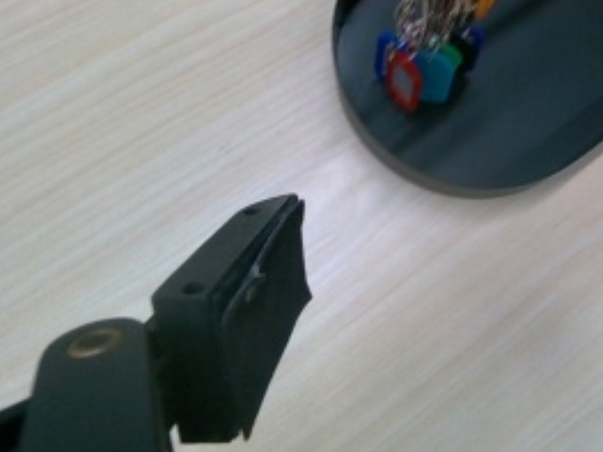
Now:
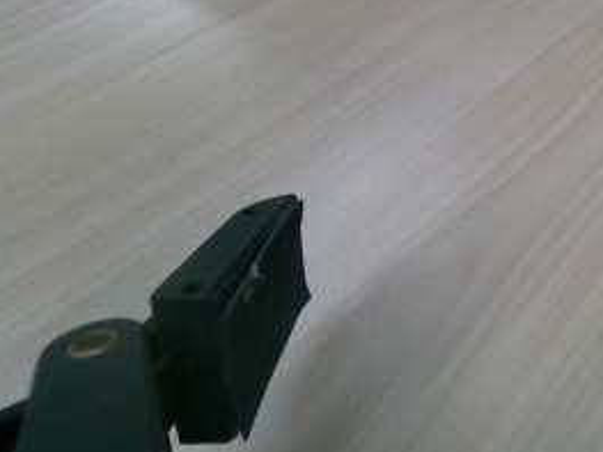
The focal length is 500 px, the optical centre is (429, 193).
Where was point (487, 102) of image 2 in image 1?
[599, 334]
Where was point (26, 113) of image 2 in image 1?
[316, 338]
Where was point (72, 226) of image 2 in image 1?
[351, 420]
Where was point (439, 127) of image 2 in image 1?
[564, 355]
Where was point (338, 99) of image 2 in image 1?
[501, 331]
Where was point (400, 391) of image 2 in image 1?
out of view
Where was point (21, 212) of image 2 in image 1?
[324, 409]
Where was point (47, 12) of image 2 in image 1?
[316, 254]
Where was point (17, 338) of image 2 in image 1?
out of view
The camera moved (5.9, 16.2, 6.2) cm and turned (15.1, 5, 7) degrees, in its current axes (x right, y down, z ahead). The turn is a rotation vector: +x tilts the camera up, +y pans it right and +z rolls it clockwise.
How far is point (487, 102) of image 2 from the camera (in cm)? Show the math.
Match in image 1: (599, 334)
Lens distortion: small
Corrected for the turn = (599, 334) rotated by (-15.1, -5, -7) degrees = (593, 462)
Shift in y = 462 - 102 = 360 px
Pixels from centre = 462 - 193 = 269 px
Depth = (focal length * move down - pixels from centre * move ahead) / shift = (500 * 16.2 - 269 * 6.2) / 360 = (8100 - 1667.8) / 360 = 6432.2 / 360 = 17.9 cm
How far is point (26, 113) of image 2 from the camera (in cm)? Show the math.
Match in image 1: (316, 338)
Lens distortion: small
Corrected for the turn = (316, 338) rotated by (-15.1, -5, -7) degrees = (281, 521)
Shift in y = 521 - 113 = 408 px
Pixels from centre = 521 - 193 = 328 px
Depth = (focal length * move down - pixels from centre * move ahead) / shift = (500 * 16.2 - 328 * 6.2) / 408 = (8100 - 2033.6) / 408 = 6066.4 / 408 = 14.9 cm
